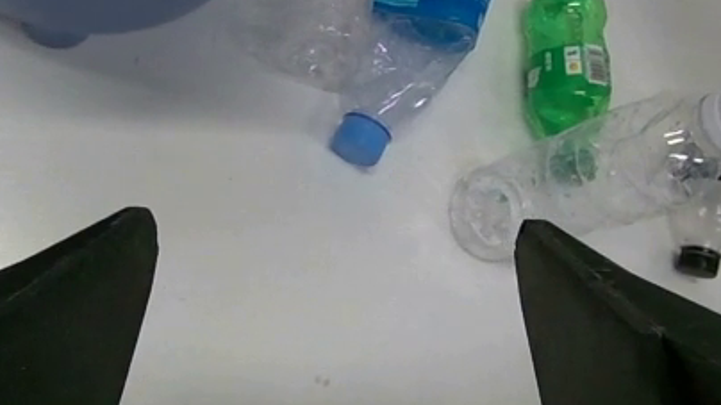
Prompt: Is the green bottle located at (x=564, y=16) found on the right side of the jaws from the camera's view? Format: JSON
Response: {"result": true}

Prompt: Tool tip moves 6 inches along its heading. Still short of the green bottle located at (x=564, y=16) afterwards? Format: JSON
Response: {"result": true}

